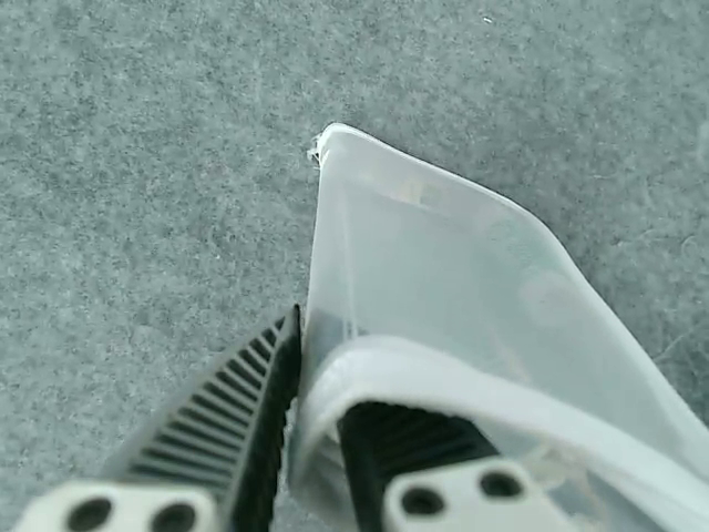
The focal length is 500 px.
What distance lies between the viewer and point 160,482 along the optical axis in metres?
0.078

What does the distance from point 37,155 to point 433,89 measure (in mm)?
221

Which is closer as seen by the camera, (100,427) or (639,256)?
(100,427)

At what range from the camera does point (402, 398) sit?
0.095 metres

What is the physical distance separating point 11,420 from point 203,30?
23.1cm

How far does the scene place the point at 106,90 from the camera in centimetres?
27.0

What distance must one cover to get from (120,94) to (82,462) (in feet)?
0.641

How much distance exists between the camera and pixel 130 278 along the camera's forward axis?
0.880 feet

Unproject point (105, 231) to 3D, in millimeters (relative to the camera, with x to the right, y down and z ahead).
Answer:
(-132, -20, 268)

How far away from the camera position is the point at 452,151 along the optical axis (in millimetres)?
295

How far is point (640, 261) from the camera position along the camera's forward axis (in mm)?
309

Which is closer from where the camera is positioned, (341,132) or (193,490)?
(193,490)

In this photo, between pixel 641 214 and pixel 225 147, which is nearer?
pixel 225 147

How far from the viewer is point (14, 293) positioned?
10.27 inches

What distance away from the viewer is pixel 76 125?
267 millimetres

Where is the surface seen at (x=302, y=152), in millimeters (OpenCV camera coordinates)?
(-29, -66, 283)

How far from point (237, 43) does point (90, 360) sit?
190 millimetres

